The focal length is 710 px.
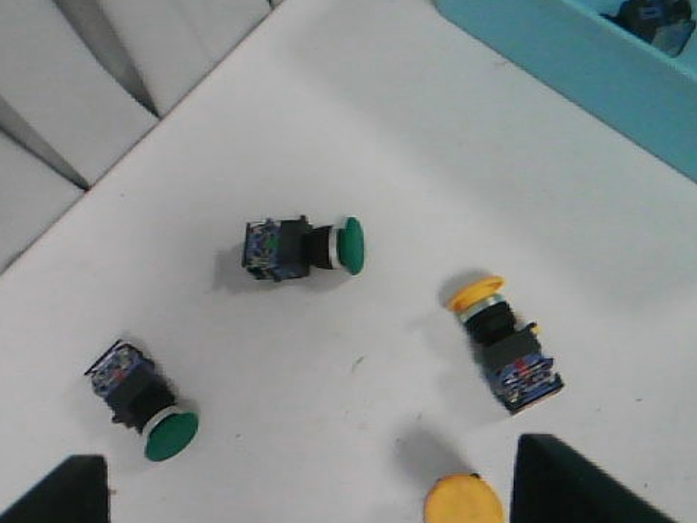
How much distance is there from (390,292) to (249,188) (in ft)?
0.437

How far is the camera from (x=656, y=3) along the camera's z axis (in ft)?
1.498

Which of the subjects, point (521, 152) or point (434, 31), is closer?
point (521, 152)

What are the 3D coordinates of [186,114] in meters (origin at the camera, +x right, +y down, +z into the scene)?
(-0.125, -0.114, 0.552)

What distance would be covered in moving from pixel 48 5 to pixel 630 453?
41.3cm

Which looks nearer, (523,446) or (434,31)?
(523,446)

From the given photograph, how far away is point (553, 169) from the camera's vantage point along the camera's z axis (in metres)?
0.479

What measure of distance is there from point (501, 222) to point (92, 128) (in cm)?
28.8

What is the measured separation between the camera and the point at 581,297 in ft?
1.468

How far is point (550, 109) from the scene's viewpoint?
0.494 m

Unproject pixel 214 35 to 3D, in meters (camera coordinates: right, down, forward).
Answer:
(-0.100, -0.168, 0.533)

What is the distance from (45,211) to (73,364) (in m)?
0.116

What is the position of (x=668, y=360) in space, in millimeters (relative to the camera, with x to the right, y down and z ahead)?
(187, 58, 426)

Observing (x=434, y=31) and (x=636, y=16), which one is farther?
(x=434, y=31)

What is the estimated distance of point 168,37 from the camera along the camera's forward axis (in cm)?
49.0

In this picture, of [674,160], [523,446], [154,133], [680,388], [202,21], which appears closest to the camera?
[523,446]

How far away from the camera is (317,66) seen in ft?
1.785

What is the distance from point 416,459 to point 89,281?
268mm

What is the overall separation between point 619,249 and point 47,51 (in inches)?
14.35

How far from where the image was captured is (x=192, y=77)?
1.801 ft

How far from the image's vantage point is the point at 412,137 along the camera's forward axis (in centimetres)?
50.9

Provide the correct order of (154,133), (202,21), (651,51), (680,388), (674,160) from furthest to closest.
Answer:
(154,133) → (202,21) → (674,160) → (680,388) → (651,51)

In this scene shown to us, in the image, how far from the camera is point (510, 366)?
41.2cm
